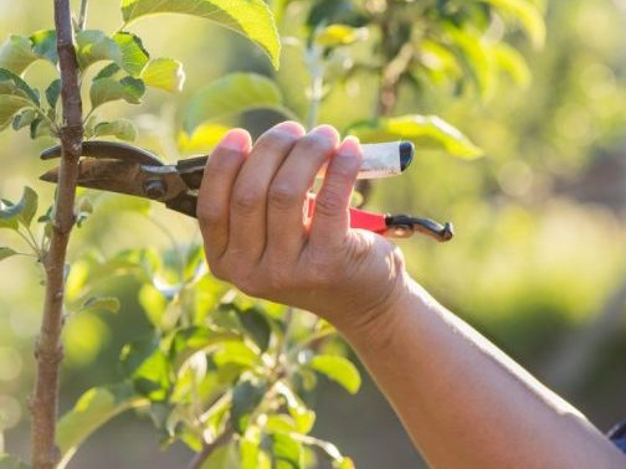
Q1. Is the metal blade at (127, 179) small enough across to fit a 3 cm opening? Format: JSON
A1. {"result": true}

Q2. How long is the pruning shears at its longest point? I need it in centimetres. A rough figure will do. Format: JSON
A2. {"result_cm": 21}

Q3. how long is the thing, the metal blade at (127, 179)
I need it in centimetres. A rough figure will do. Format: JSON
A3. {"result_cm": 7}

